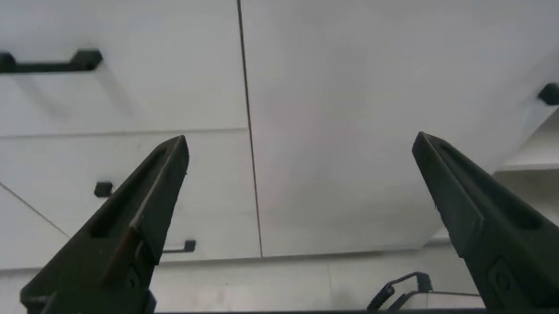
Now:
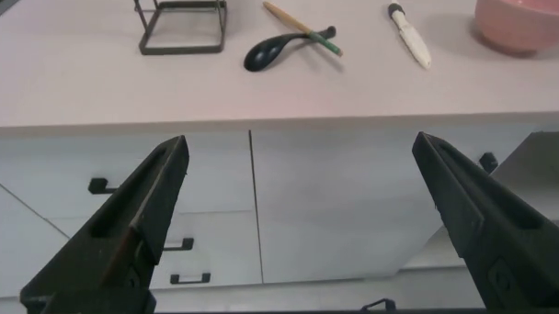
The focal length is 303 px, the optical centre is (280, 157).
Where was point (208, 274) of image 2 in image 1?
[192, 242]
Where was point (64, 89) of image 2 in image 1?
out of view
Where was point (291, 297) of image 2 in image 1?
[297, 275]
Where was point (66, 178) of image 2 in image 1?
out of view
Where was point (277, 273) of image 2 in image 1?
[279, 239]
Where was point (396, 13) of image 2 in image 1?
out of view
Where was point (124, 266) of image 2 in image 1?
on the gripper
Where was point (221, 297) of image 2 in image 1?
[211, 275]
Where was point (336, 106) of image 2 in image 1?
out of view
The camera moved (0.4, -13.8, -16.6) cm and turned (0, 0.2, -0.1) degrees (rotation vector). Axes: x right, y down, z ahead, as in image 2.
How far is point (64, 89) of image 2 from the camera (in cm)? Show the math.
Match in image 1: out of view, so can't triangulate
Estimated depth ≈ 37.8 cm
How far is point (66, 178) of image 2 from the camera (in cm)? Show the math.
Match in image 1: out of view, so can't triangulate
Estimated depth ≈ 43.1 cm
